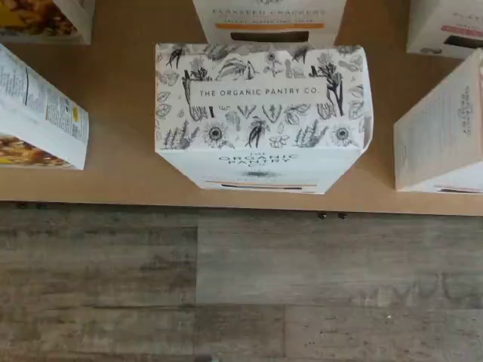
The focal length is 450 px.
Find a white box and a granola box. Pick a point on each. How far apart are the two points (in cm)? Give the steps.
White box: at (266, 117), depth ≈ 25.4 cm
Granola box: at (44, 127), depth ≈ 35.8 cm
Offset in the image plane ≈ 16.9 cm
Depth offset = 35.8 - 25.4 = 10.4 cm
Distance = √(offset in the image plane² + depth offset²) = √(16.9² + 10.4²) = 19.8 cm
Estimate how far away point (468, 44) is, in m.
0.41
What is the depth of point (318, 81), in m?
0.25
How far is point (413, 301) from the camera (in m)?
0.48
